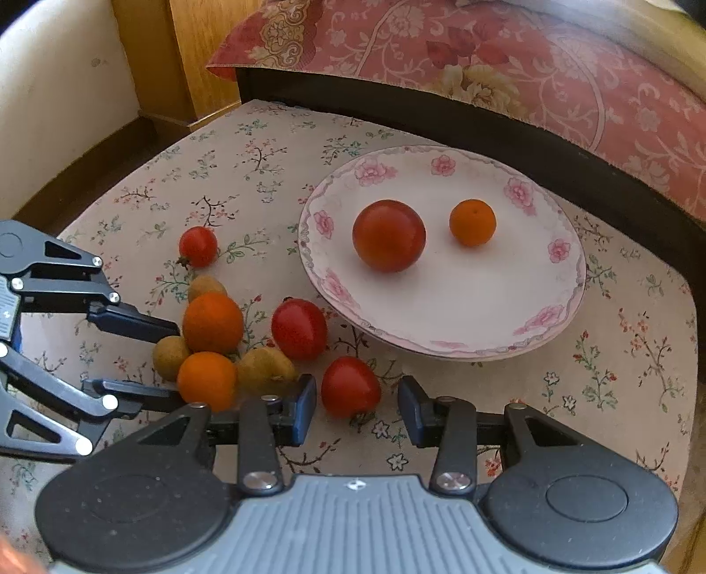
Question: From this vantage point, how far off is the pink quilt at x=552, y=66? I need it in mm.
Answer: 187

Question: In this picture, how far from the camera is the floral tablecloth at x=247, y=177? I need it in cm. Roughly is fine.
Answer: 28

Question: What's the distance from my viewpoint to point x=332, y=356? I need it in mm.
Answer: 183

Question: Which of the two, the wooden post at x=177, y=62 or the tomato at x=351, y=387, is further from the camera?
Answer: wooden post

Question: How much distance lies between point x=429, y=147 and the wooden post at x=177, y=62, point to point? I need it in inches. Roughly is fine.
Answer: 29

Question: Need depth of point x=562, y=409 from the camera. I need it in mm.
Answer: 154

